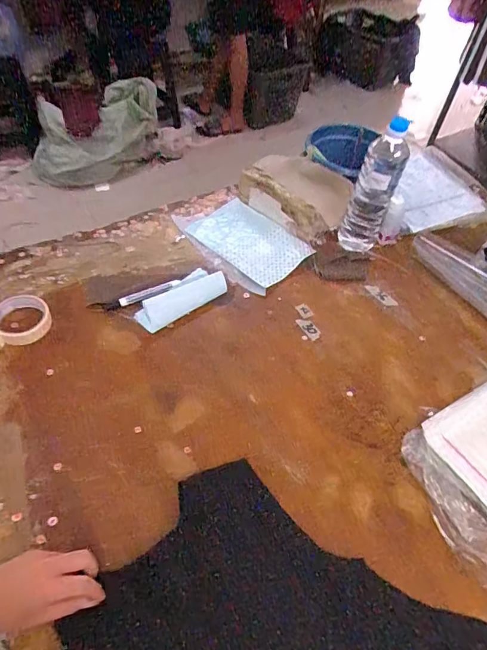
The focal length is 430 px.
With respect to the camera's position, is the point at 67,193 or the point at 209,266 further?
the point at 67,193

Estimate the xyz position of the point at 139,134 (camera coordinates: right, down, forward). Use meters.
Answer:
(-0.560, -1.027, 2.338)

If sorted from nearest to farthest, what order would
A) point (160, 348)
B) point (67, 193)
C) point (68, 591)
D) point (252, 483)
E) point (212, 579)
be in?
point (68, 591) < point (212, 579) < point (252, 483) < point (160, 348) < point (67, 193)

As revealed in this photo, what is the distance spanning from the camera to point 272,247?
0.884 metres

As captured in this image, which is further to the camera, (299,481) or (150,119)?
(150,119)

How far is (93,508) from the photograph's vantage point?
56.6 cm

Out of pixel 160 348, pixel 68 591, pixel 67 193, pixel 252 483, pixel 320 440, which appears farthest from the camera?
pixel 67 193

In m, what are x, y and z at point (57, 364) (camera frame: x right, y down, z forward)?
(-0.298, 0.063, 0.693)

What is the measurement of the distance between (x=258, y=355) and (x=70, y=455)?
1.057 ft

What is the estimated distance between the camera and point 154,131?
88.48 inches

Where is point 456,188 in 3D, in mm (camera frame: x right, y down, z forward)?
(504, -322, 1023)

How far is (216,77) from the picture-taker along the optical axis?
2293mm

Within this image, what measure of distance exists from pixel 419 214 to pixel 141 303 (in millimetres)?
636

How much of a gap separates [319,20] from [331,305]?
2236mm

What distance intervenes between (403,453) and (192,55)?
2.005 metres

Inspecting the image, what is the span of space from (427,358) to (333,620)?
0.441m

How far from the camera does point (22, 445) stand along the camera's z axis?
60.5 centimetres

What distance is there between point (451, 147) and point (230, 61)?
1168mm

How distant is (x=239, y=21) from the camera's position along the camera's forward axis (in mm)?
1917

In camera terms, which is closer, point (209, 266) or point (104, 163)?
point (209, 266)

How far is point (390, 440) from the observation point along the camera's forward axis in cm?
65.0

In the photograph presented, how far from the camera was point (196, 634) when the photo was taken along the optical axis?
0.499 m

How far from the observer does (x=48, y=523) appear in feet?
1.799
